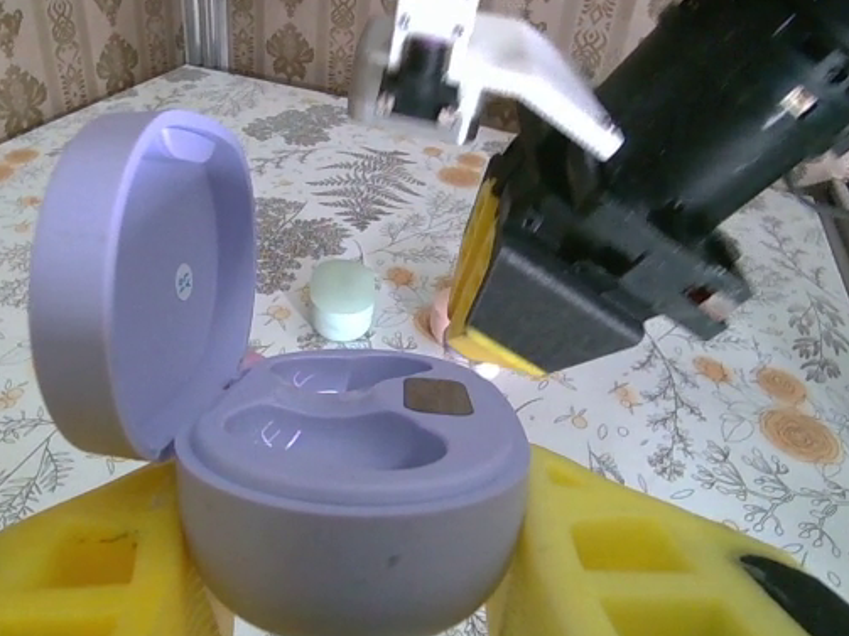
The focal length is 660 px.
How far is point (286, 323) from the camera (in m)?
0.41
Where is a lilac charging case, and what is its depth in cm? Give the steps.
Pixel: (353, 481)
Endpoints: (48, 194), (476, 608)
Size in pixels = √((476 - 48)² + (608 - 194)²) = 595 px
Actual size ≈ 5.6 cm
Distance from the camera = focal length · actual size / size in pixels = 660 · 5.6 / 595 = 6.2 cm
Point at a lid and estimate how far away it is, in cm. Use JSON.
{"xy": [144, 242], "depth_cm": 8.0}
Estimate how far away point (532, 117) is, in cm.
22.3
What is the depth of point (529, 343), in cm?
22.1
